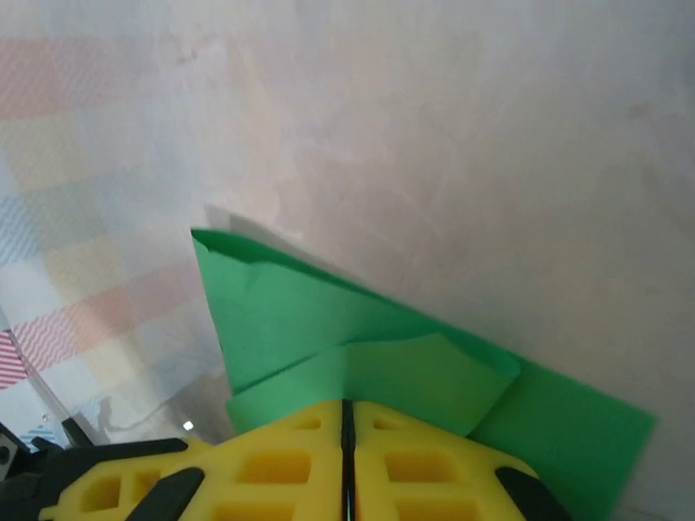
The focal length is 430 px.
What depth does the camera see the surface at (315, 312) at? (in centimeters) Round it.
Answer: Approximately 9 cm.
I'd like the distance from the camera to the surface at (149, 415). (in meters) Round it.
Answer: Looks like 0.22 m.
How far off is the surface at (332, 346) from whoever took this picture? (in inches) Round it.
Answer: Around 3 in.
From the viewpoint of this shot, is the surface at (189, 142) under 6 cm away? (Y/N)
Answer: N
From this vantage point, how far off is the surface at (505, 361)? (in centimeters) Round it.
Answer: That's 6 cm.
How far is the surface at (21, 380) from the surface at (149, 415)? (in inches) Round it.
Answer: ~21 in
